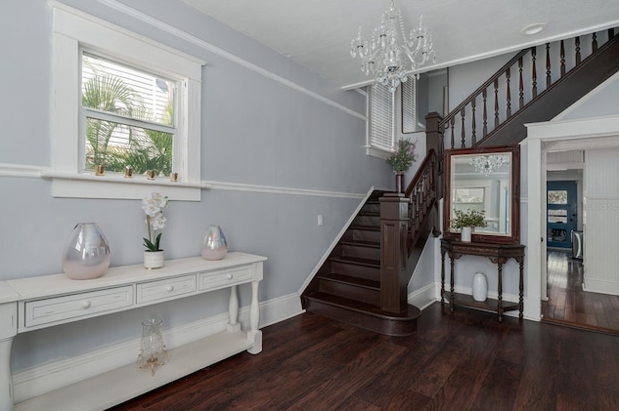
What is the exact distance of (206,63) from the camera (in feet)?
9.41

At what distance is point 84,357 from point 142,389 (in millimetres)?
486

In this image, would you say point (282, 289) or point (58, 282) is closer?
point (58, 282)

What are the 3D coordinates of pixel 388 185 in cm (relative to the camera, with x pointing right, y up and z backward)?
(139, 34, -564)

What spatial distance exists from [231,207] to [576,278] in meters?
6.57

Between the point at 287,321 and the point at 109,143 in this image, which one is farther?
the point at 287,321

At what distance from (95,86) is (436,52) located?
3131 mm

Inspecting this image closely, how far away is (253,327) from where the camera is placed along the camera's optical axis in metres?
2.77

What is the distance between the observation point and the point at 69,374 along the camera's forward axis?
2.09 m

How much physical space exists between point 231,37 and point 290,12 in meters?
0.66

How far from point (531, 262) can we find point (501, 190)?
36.2 inches

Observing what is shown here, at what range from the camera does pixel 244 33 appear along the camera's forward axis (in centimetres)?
317

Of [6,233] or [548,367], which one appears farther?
[548,367]

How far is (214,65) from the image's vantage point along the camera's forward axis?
2.94m

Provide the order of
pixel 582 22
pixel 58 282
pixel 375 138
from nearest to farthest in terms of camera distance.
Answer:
pixel 58 282, pixel 582 22, pixel 375 138

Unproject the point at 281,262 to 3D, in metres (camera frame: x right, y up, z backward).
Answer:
(-0.32, -0.64, -3.63)

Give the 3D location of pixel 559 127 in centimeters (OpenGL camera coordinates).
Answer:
(284, 89, -365)

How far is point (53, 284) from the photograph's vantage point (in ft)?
5.79

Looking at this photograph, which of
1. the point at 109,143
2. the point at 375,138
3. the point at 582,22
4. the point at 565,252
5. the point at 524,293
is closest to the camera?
the point at 109,143

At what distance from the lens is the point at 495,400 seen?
84.7 inches

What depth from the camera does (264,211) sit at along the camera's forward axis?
3.45m

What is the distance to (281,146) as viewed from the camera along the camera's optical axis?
143 inches

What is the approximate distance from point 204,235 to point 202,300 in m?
0.65
